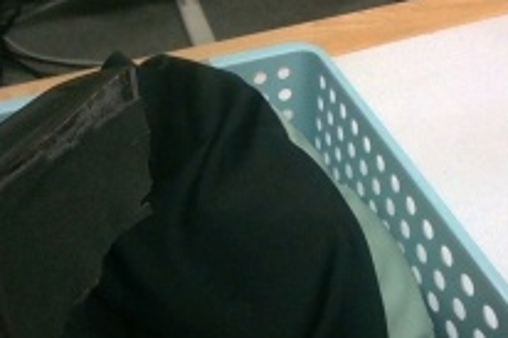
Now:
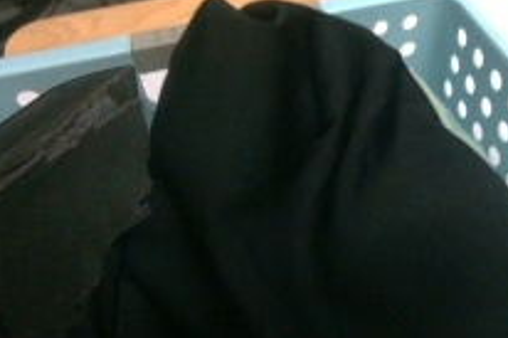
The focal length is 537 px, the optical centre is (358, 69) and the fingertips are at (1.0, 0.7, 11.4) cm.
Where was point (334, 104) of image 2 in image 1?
[205, 129]
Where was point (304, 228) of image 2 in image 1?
[176, 211]
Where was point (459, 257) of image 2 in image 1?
[285, 223]
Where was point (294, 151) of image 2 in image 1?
[172, 160]
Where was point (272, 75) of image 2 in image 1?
[156, 105]
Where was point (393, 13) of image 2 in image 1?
[269, 66]
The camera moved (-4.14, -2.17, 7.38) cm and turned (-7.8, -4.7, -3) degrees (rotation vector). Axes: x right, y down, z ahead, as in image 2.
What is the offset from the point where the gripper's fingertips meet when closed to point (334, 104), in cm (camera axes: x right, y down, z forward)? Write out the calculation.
Same point in image 1: (205, 129)
Lens distortion: small
Corrected for the turn = (205, 129) rotated by (7.8, 4.7, 3) degrees = (251, 48)
Disparity in x = 251 - 334 = -83 px
Pixels from centre = 251 - 358 = -107 px
Depth = (focal length * move right - pixels from centre * move ahead) / disparity = (537 * (-4.14) - (-107) * 7.38) / (-83) = (-2223.18 - (-789.66)) / (-83) = -1433.52 / (-83) = 17.3 cm
Right of the camera = (x - centre x) * depth / focal length = (334 - 358) * 17.3 / 537 = -0.8 cm
Down from the camera = (y - centre y) * depth / focal length = (104 - 69) * 17.3 / 537 = 1.1 cm
From the fingertips = (right, down, depth) - fingertips = (-0.8, 1.1, 17.3) - (1.0, 0.7, 11.4) = (-1.8, 0.4, 5.9) cm
Between the fingers? no
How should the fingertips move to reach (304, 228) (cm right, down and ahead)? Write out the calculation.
Same point in image 1: (176, 211)
Lens distortion: small
Corrected for the turn = (176, 211) rotated by (7.8, 4.7, 3) degrees = (223, 125)
Disparity in y = 125 - 228 = -103 px
Pixels from centre = 125 - 69 = 56 px
Depth = (focal length * move down - pixels from centre * move ahead) / disparity = (537 * (-2.17) - 56 * 7.38) / (-103) = (-1165.29 - 413.28) / (-103) = -1578.57 / (-103) = 15.3 cm
Right of the camera = (x - centre x) * depth / focal length = (304 - 358) * 15.3 / 537 = -1.5 cm
Down from the camera = (y - centre y) * depth / focal length = (228 - 69) * 15.3 / 537 = 4.5 cm
From the fingertips = (right, down, depth) - fingertips = (-1.5, 4.5, 15.3) - (1.0, 0.7, 11.4) = (-2.5, 3.8, 3.9) cm
Between the fingers? no
